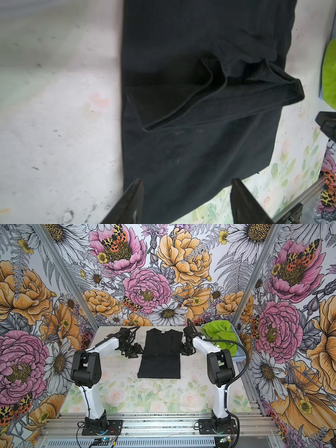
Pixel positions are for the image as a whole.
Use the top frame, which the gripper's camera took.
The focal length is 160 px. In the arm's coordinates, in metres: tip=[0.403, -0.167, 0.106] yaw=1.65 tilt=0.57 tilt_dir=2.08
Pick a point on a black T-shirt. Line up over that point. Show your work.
Black T-shirt: at (200, 36)
Where the gripper would land: (143, 132)
Error right in the image ≈ 0.068 m
Error up in the image ≈ 0.094 m
Image right, in the arm's axes = (cos(yaw), sin(yaw)) = (cos(1.65), sin(1.65)) = (-0.079, 0.997)
Image up, in the arm's axes = (-sin(yaw), cos(yaw)) = (-0.997, -0.079)
Move = error right × image right + error up × image up = 0.068 × (-0.079, 0.997) + 0.094 × (-0.997, -0.079) = (-0.099, 0.060) m
Goal = tip + move = (0.403, -0.167) + (-0.099, 0.060) = (0.304, -0.107) m
Length of the move = √((-0.099)² + 0.060²) = 0.116 m
Lined up to begin with (within 0.02 m)? 0.116 ≥ 0.02, so no
